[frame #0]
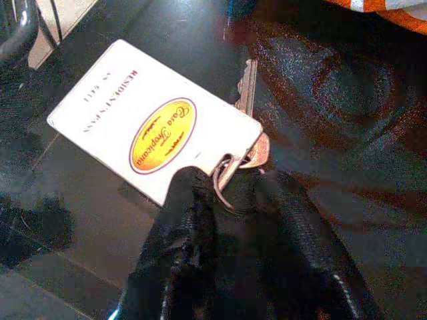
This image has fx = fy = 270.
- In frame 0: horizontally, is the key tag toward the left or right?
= left
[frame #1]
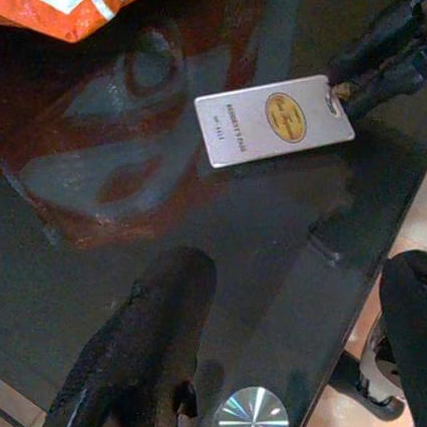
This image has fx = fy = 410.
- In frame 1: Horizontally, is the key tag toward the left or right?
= right
